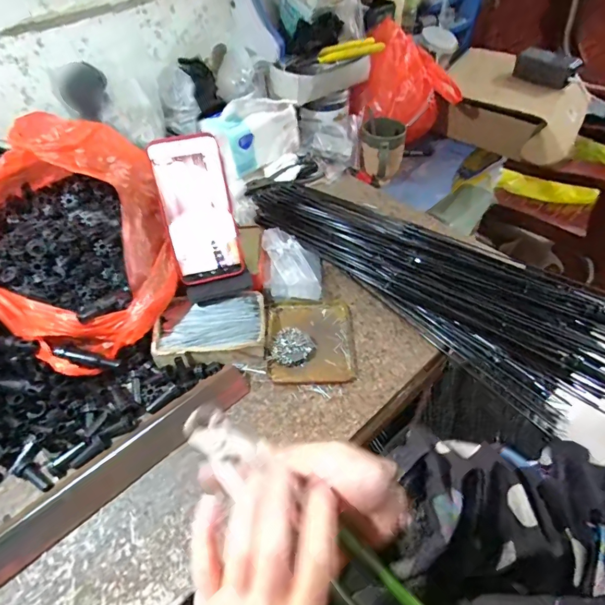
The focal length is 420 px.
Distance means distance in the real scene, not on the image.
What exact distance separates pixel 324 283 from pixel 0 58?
0.558 m

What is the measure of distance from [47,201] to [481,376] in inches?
22.47

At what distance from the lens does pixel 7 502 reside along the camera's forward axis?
1.311 feet

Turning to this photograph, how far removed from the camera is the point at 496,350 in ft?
1.607

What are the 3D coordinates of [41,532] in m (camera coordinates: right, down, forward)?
(-0.239, 0.210, 0.383)

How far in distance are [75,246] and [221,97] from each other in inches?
16.43

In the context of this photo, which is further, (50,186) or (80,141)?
(50,186)

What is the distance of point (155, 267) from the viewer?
18.50 inches

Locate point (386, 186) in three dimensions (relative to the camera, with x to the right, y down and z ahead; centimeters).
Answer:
(17.2, -23.8, 86.0)

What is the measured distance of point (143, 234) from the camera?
0.473 m

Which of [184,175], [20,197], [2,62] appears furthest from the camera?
[2,62]

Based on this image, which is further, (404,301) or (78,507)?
(404,301)

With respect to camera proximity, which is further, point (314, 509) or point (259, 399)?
point (259, 399)

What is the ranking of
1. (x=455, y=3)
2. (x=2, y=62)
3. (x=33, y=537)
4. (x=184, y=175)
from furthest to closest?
1. (x=455, y=3)
2. (x=2, y=62)
3. (x=184, y=175)
4. (x=33, y=537)

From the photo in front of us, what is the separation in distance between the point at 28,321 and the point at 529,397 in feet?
1.792

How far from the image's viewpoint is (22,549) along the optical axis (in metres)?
0.371

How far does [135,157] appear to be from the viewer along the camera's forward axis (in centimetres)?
50.3

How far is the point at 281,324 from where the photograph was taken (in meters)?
0.542

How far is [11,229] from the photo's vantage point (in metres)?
0.479

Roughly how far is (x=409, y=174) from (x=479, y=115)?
21.5 centimetres

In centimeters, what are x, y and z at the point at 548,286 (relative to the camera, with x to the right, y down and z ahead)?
(32.1, -2.1, 54.4)

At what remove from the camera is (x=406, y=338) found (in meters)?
0.526

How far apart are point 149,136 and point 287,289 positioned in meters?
0.351
